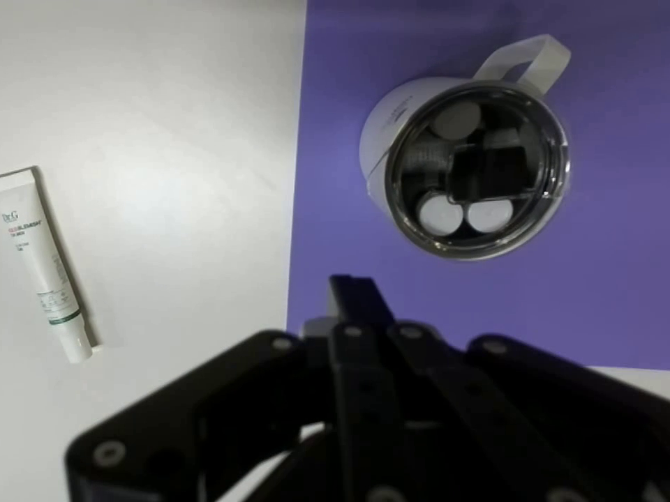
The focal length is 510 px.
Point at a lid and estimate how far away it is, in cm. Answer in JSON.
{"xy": [68, 330], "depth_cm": 37.3}
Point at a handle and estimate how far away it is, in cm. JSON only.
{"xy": [539, 51], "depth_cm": 23.6}
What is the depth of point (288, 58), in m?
0.320
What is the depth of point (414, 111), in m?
0.235
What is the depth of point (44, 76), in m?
0.330
